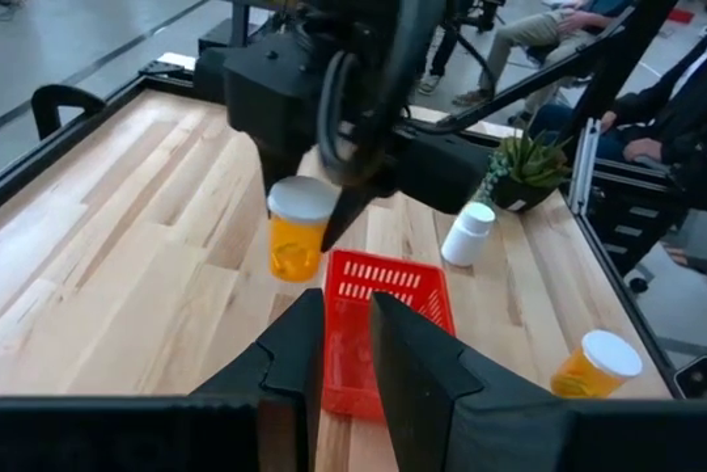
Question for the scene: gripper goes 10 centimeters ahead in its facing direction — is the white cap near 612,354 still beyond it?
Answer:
Yes
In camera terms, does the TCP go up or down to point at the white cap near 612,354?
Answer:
Down
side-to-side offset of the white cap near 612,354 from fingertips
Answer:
24.1 centimeters to the right
